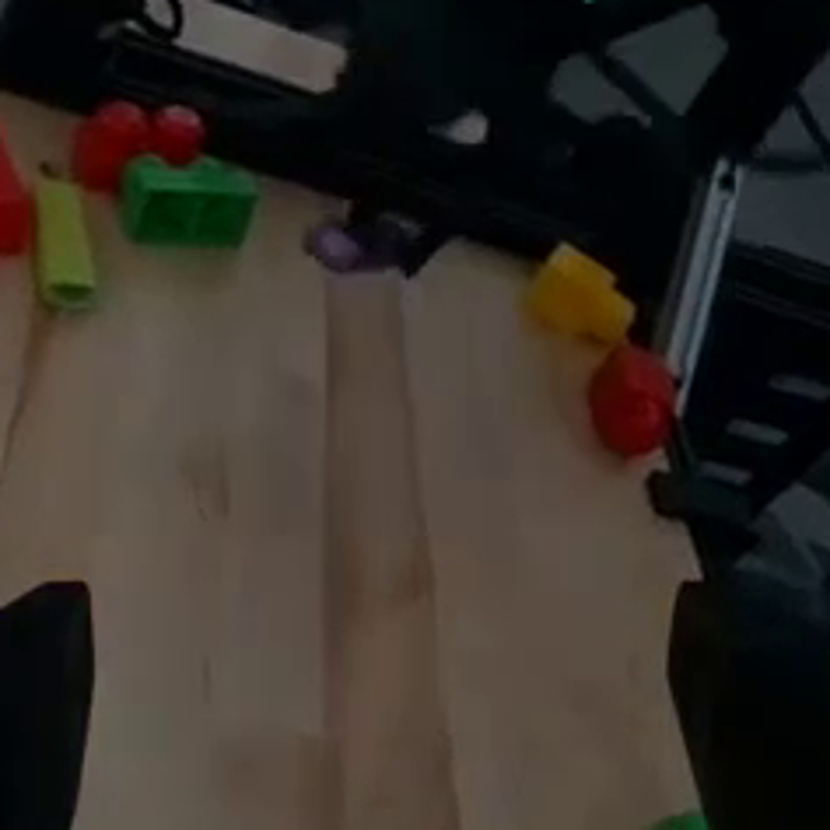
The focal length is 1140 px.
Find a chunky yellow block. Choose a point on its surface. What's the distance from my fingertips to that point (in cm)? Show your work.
Where the fingertips would meet: pixel (400, 646), depth ≈ 11.0 cm
Chunky yellow block: pixel (579, 309), depth ≈ 64.2 cm
Forward = object depth - fingertip depth = 64.2 - 11.0 = 53.2 cm
Right of the fingertips ≈ 15.1 cm
Down from the fingertips ≈ -9.7 cm
Straight-line distance = √(forward² + right² + down²) = √(53.2² + 15.1² + (-9.7)²) = 56.1 cm
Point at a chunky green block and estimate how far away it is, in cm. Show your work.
Location: (190, 204)
Opposite edges: (123, 198), (252, 205)
Size in pixels = √((252 - 123)² + (205 - 198)²) = 129 px
True size ≈ 6.5 cm
Depth = focal length · true size / size in pixels = 1140 · 6.5 / 129 = 57.4 cm
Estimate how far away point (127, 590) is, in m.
0.423
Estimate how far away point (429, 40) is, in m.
0.395
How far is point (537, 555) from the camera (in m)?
0.518
